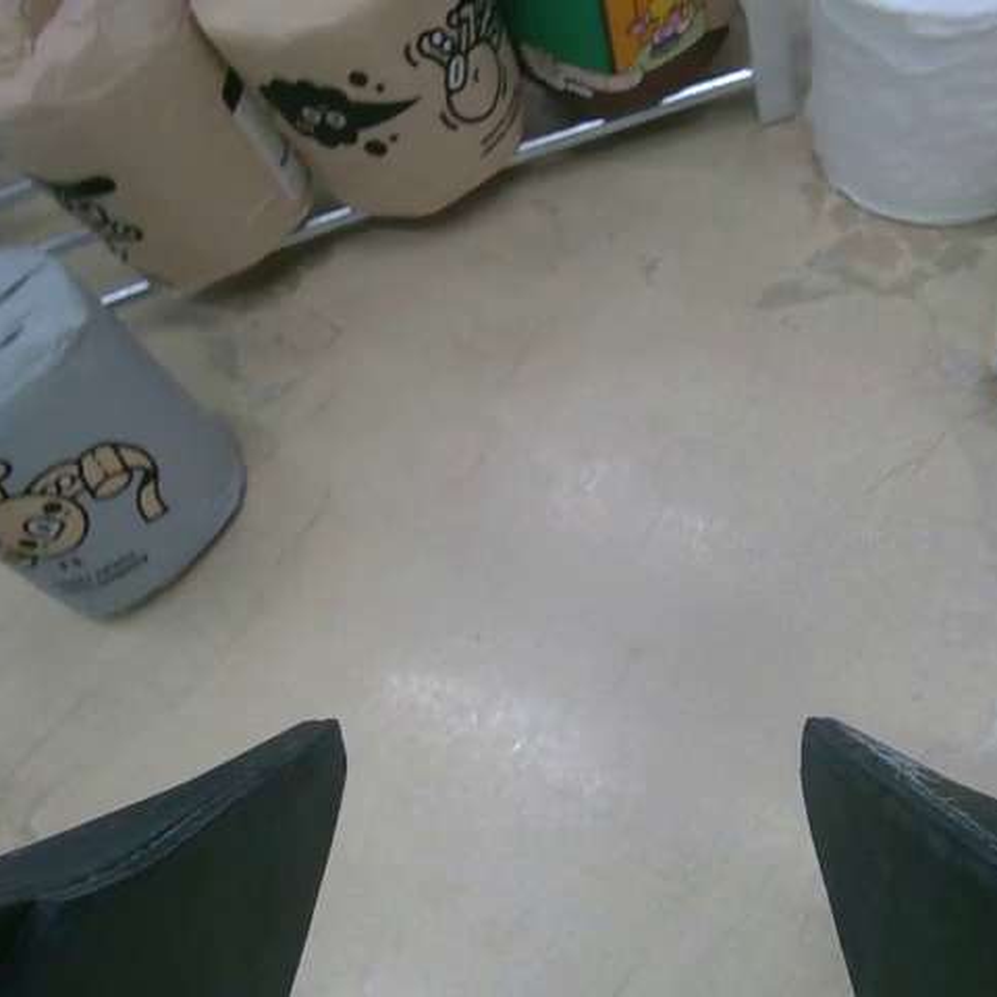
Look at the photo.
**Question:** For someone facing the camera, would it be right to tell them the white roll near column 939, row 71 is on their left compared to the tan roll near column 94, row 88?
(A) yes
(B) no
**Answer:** A

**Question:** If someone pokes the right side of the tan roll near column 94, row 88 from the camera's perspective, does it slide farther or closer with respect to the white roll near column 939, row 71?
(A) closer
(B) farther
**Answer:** B

